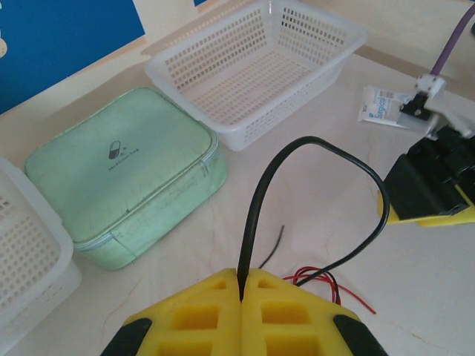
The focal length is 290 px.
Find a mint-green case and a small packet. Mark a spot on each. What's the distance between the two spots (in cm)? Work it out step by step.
Mint-green case: at (126, 173), depth: about 41.2 cm
Small packet: at (381, 104), depth: about 54.5 cm
Offset in the image plane: about 44.8 cm
Depth offset = 54.5 - 41.2 = 13.3 cm
Straight-line distance = sqrt(offset in the image plane^2 + depth offset^2) = sqrt(44.8^2 + 13.3^2) = 46.7 cm
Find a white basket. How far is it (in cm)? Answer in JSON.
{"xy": [243, 73], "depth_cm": 64.2}
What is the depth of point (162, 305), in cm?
7.0
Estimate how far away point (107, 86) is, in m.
0.56
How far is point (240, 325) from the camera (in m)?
0.06
